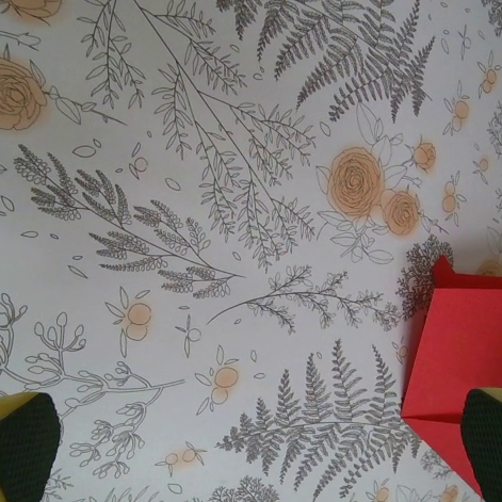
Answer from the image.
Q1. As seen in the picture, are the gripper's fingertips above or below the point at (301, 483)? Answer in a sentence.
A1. In the picture, the gripper's fingertips are above the point at (301, 483).

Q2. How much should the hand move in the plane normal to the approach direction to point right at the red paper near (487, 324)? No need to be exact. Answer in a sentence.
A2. To center the red paper near (487, 324) on the tool axis, the gripper moves 144mm right and 77mm down.

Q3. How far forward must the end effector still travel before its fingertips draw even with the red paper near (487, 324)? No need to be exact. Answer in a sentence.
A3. For the fingertips to be even with the red paper near (487, 324), the arm must advance 141mm.

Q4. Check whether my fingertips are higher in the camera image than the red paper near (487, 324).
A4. No.

